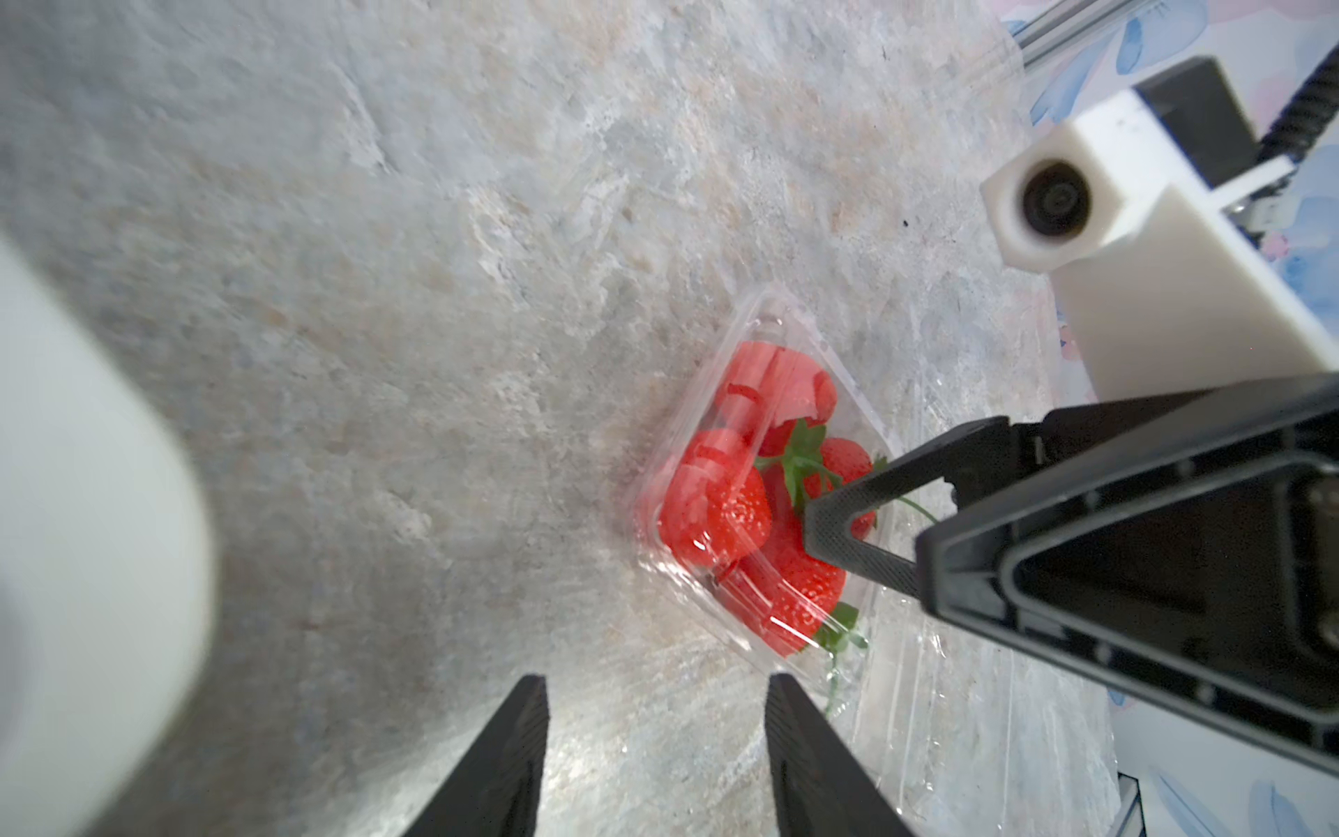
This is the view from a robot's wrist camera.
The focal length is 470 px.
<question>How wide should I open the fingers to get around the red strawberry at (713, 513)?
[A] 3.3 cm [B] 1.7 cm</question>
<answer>A</answer>
